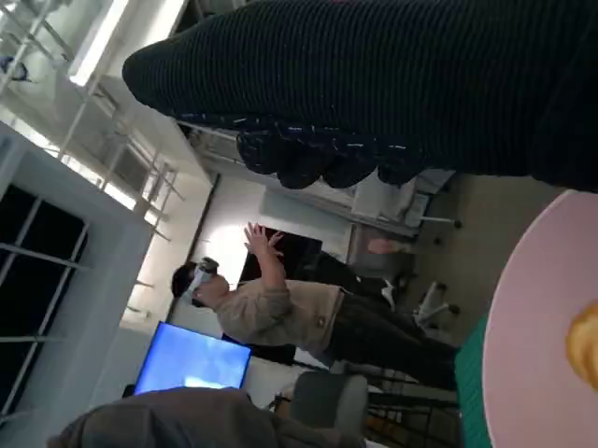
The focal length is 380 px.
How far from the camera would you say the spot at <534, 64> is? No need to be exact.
Approximately 6 cm.
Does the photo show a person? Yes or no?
Yes.
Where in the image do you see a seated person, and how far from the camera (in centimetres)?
I can't answer that: there isn't a seated person in the photo.
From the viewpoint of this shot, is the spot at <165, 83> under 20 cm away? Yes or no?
Yes.
